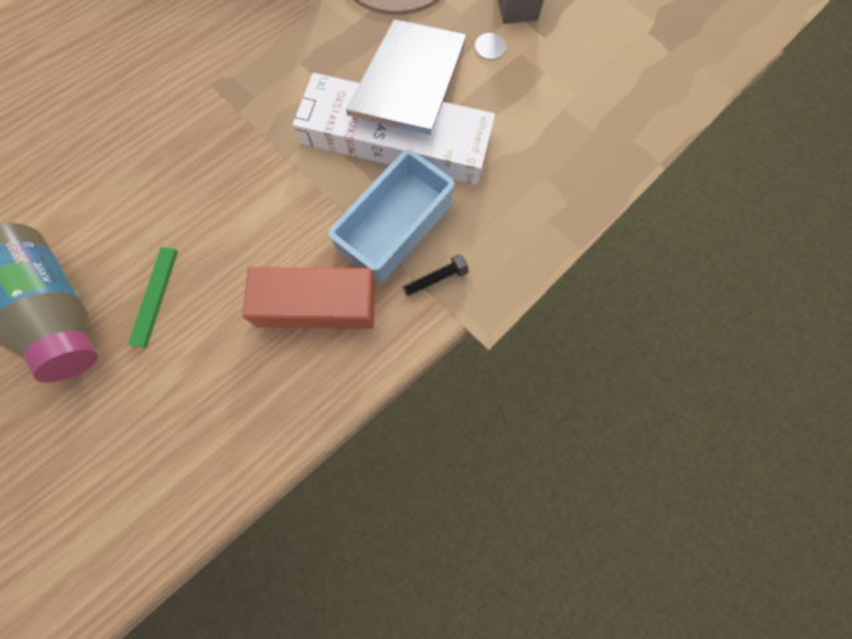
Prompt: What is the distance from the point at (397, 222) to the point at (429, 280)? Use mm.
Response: 47 millimetres

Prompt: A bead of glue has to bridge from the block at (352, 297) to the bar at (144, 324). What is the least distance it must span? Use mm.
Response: 59 millimetres

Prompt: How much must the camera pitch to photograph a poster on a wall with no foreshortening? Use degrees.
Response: 75°

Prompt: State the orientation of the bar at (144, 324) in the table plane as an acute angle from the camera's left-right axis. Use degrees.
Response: 81°

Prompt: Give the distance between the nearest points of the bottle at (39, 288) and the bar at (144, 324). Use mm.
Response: 15 millimetres

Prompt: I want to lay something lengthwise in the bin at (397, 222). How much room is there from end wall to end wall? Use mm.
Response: 71 millimetres

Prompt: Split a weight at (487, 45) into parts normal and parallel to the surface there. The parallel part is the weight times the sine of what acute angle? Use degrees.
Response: 0°

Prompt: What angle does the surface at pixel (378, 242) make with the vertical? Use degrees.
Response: 90°

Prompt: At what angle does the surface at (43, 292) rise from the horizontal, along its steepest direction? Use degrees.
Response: 47°

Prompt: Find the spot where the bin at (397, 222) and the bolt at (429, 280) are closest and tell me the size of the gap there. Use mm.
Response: 13 millimetres

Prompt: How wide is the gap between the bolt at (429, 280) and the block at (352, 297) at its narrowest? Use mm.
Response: 17 millimetres

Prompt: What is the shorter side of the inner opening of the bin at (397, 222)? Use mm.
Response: 33 millimetres

